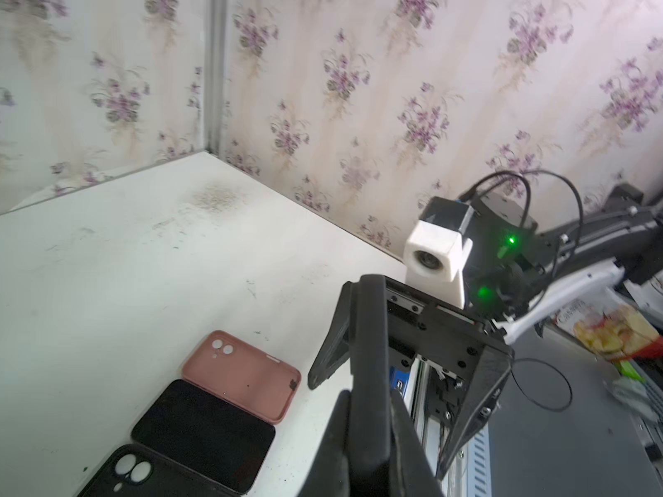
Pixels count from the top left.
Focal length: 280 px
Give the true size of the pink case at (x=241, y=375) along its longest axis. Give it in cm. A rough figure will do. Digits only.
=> 15
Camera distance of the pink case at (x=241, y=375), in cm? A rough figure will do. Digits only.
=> 40
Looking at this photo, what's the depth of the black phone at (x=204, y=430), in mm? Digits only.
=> 336
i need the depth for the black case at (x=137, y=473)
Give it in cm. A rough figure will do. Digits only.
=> 29
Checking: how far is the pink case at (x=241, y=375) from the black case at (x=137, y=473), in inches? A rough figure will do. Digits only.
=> 5
